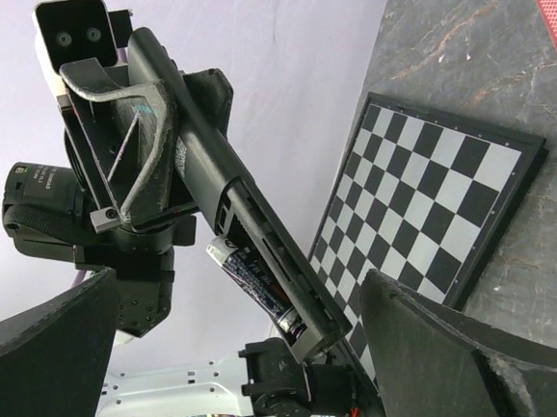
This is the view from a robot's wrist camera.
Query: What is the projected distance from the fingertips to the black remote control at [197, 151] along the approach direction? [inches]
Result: 1.5
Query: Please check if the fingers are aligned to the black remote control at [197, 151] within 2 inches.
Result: Yes
